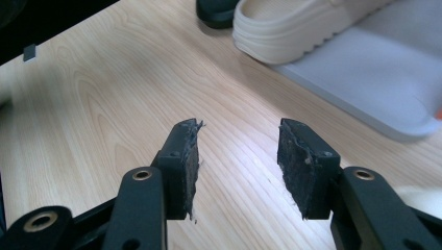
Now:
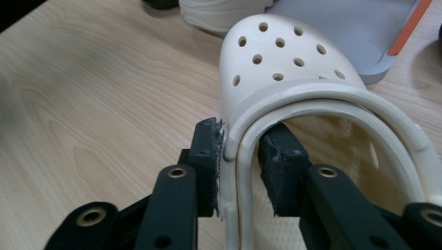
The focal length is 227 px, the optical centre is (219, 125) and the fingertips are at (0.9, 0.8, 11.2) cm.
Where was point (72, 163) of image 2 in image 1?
[112, 157]
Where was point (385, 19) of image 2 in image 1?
[439, 79]
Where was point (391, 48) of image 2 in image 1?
[437, 111]
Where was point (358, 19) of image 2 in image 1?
[407, 73]
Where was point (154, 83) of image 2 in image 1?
[196, 99]
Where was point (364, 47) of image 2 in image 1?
[408, 104]
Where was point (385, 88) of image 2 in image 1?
[424, 150]
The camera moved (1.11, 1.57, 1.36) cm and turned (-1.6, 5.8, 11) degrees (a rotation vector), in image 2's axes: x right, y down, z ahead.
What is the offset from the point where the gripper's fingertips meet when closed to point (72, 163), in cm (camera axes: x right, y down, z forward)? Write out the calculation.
Same point in image 1: (112, 157)
Lens distortion: small
Without the rotation = (112, 157) rotated by (1.6, -5.8, -11) degrees = (91, 175)
Disparity in x = 91 - 72 = 19 px
Pixels from centre = 91 - 219 = -128 px
Depth = (focal length * move right - pixels from centre * move ahead) / disparity = (227 * 1.11 - (-128) * 1.36) / 19 = (251.97 - (-174.08)) / 19 = 426.05 / 19 = 22.4 cm
Right of the camera ~ -14.7 cm
Down from the camera ~ 3.7 cm
Offset = (right, down, depth) - fingertips = (-14.7, 3.7, 22.4) - (0.9, 0.8, 11.2) = (-15.6, 2.9, 11.2) cm
Between the fingers? no
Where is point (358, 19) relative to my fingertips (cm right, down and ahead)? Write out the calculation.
Same point in image 1: (407, 73)
Lens distortion: small
Without the rotation = (407, 73) rotated by (1.6, -5.8, -11) degrees = (360, 40)
Disparity in y = 40 - 19 = 21 px
Pixels from centre = 40 - 125 = -85 px
Depth = (focal length * move down - pixels from centre * move ahead) / disparity = (227 * 1.57 - (-85) * 1.36) / 21 = (356.39 - (-115.6)) / 21 = 471.99 / 21 = 22.5 cm
Right of the camera ~ 13.9 cm
Down from the camera ~ -10.7 cm
Offset = (right, down, depth) - fingertips = (13.9, -10.7, 22.5) - (0.9, 0.8, 11.2) = (13.0, -11.5, 11.3) cm
Between the fingers? no
